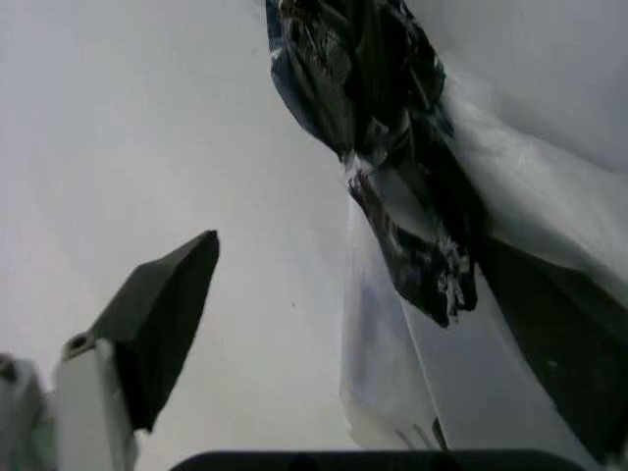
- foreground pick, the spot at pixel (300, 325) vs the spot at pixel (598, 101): The spot at pixel (598, 101)
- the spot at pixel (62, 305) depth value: 41.4 cm
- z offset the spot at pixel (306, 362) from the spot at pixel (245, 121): 6.0 cm
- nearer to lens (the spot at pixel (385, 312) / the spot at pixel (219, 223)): The spot at pixel (385, 312)
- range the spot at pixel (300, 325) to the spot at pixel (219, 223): 8.1 cm
